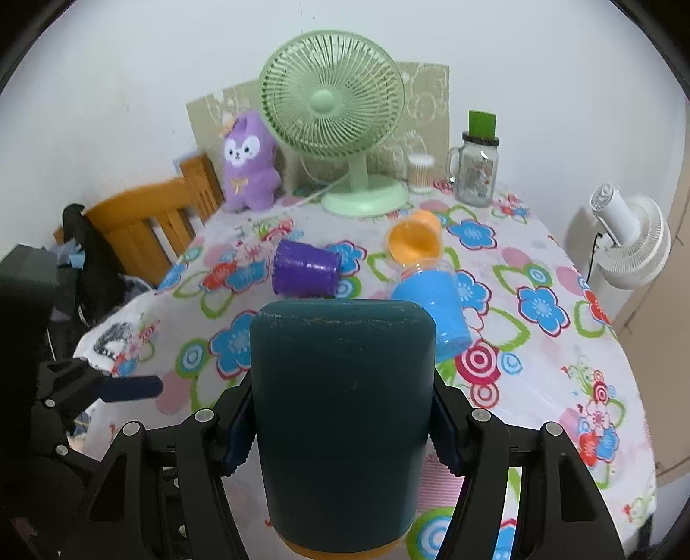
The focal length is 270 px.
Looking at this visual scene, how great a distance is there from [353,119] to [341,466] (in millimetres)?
381

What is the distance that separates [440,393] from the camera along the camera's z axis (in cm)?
8.9

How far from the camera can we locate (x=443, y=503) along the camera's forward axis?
0.497 ft

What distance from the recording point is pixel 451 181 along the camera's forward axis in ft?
1.830

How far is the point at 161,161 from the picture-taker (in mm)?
542

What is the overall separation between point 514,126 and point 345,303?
0.669 m

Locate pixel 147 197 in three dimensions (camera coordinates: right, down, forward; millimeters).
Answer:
(-561, -279, 572)

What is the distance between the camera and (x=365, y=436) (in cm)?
7.7

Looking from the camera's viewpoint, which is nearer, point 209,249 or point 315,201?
point 209,249

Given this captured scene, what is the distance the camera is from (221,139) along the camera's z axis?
48.3 centimetres

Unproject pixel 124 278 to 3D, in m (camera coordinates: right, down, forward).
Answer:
(-0.836, -0.060, 0.762)

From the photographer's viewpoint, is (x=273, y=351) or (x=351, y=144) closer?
(x=273, y=351)

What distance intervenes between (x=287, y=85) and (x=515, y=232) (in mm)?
437

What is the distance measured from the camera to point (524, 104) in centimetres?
39.0

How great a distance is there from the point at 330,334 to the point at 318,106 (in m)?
0.347

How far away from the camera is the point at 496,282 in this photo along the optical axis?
31.2 cm

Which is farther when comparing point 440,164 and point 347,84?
point 440,164

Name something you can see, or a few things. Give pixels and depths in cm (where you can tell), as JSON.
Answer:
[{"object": "purple plastic cup", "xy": [306, 273], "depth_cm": 29.6}, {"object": "blue plastic cup", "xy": [435, 310]}, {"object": "orange plastic cup", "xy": [413, 243], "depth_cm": 33.1}]
